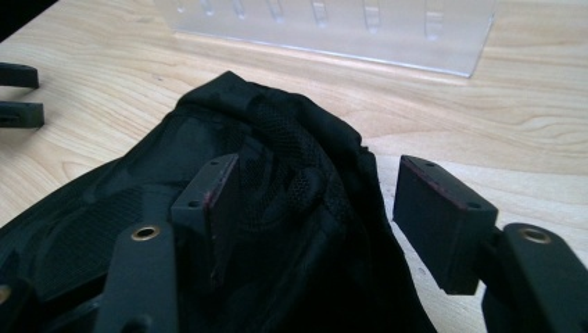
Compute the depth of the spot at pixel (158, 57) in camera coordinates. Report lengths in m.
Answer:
Approximately 0.301 m.
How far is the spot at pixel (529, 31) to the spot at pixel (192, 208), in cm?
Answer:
Approximately 25.4 cm.
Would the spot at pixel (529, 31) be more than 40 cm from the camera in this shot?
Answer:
no
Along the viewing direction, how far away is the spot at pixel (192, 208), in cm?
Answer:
About 7.0 cm from the camera.
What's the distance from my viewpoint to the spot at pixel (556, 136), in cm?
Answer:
I'd say 16.4 cm.
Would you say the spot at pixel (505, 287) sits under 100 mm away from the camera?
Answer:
yes
